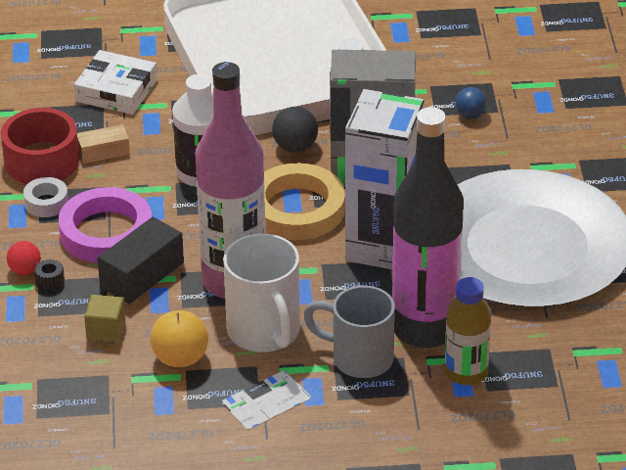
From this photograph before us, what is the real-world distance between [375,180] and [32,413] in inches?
18.39

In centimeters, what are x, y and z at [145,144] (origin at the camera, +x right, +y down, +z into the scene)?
(-20.8, -11.2, 305.8)

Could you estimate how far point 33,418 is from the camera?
2694mm

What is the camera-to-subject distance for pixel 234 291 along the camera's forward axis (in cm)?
272.8

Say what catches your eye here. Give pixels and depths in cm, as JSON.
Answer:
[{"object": "card", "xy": [266, 399], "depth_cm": 271.2}, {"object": "bottle", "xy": [468, 334], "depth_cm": 267.8}]

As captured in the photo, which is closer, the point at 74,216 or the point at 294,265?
the point at 294,265

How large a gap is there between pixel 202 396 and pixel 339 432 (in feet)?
0.53

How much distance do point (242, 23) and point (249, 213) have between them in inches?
21.48

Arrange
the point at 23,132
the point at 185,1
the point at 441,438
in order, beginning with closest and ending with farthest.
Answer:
the point at 441,438
the point at 23,132
the point at 185,1

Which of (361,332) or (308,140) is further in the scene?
(308,140)

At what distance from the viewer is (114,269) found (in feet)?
9.23

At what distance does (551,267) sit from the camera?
2.87 meters

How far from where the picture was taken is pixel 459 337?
2.68 meters

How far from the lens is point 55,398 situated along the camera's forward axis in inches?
107.02

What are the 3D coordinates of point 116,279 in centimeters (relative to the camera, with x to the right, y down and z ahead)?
(-22.5, 5.1, 282.3)

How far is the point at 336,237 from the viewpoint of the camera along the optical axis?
2.92 meters

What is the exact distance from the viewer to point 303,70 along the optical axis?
3164mm

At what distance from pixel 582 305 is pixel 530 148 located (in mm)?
291
